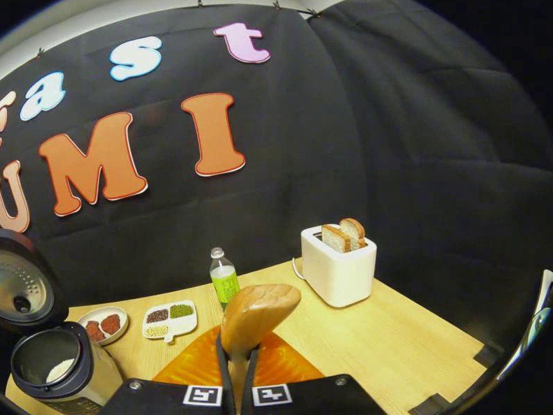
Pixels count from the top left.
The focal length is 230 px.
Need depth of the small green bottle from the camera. Estimated at 47.7 centimeters.
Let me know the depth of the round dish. About 44.0 centimeters from the camera.
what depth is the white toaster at The depth is 44.7 centimeters.
